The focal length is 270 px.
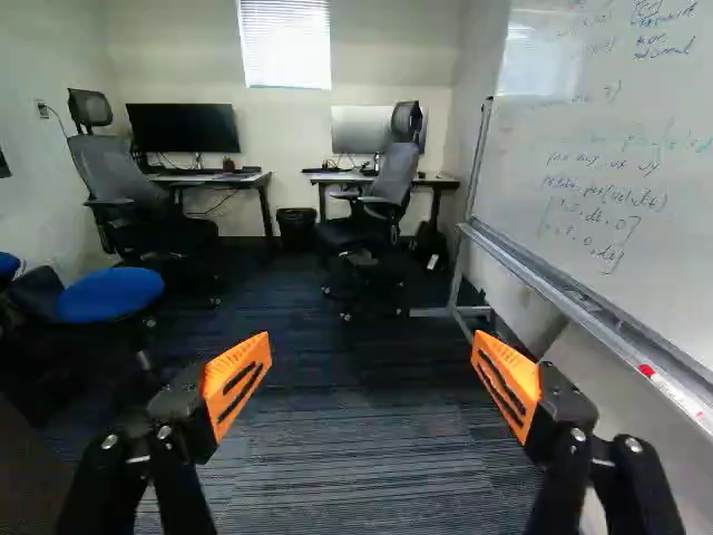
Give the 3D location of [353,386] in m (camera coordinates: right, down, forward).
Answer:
(-0.061, 0.514, 1.277)

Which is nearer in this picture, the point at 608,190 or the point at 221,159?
the point at 608,190

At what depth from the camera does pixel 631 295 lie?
23.83 inches

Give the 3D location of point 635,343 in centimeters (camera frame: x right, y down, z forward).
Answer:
(60.5, 14.5, 58.3)

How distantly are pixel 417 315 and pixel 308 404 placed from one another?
0.874 meters

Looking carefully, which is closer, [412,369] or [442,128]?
[412,369]

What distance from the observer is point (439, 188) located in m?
2.594

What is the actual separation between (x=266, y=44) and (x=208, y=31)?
1.487 feet

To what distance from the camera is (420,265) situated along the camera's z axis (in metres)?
2.486

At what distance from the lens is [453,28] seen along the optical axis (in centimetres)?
215.2

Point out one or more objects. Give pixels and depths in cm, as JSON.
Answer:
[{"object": "round blue stool", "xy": [113, 294], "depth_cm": 94.6}]

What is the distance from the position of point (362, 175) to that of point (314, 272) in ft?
3.122

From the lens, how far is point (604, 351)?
835 millimetres

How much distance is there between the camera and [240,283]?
2.135 meters

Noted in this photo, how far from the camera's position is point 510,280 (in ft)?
5.114

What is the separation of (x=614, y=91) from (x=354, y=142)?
2.061 meters

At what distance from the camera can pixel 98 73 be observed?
1.996 m

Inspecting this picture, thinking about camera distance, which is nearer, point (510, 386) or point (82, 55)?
point (510, 386)
